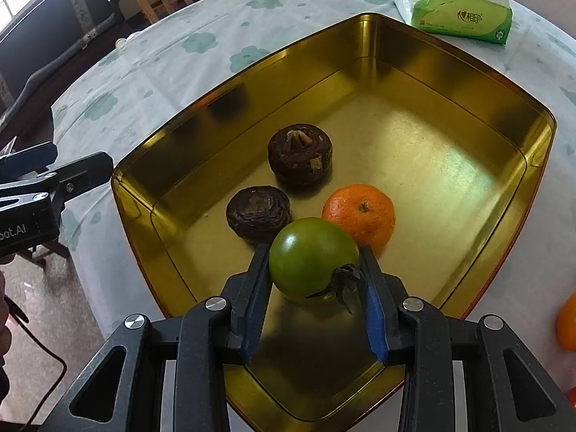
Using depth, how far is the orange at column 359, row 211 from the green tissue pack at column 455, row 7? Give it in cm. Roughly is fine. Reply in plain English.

Best guess: 26 cm.

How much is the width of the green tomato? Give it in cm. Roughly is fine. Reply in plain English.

Something like 3 cm.

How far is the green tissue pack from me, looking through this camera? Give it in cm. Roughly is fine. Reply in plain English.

23 cm.

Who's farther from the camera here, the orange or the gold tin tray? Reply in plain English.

The gold tin tray is farther.

